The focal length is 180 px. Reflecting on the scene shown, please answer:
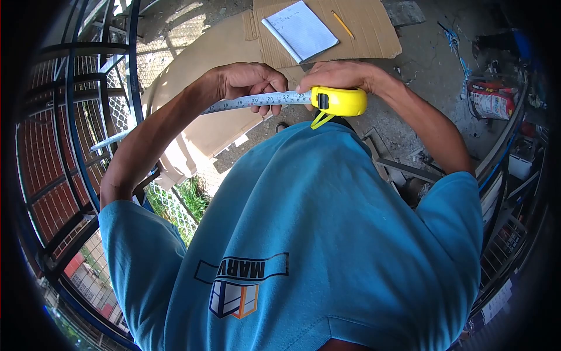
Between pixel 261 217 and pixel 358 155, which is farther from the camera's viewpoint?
pixel 358 155

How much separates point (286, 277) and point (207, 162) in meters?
1.454

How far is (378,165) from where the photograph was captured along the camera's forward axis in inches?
49.04

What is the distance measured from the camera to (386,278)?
128 millimetres

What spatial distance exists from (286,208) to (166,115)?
0.679 feet

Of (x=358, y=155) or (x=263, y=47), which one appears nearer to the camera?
(x=358, y=155)

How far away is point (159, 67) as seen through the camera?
1.049 m

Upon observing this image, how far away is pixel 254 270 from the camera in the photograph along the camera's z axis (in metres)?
0.161

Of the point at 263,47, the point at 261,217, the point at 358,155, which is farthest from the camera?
the point at 263,47

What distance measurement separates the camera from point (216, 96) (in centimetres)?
23.7

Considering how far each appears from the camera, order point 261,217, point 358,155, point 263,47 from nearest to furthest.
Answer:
point 261,217 → point 358,155 → point 263,47

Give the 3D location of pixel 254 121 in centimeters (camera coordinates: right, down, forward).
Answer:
(-10.6, -16.8, 56.5)

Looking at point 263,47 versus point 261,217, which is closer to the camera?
point 261,217

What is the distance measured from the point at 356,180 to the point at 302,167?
3.88 inches

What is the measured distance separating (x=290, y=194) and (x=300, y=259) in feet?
0.352

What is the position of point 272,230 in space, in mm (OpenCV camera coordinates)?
(-17, 69, 206)

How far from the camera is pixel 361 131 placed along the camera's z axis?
1.247 meters

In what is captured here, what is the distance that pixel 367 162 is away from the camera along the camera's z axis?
14.30 inches

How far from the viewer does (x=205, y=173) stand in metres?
1.450

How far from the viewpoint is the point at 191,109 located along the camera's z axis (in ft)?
0.721

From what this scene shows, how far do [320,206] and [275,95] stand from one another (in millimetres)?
186

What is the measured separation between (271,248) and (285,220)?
0.136 ft

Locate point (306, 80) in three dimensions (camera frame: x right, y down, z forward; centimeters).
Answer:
(3.0, -13.3, 23.5)
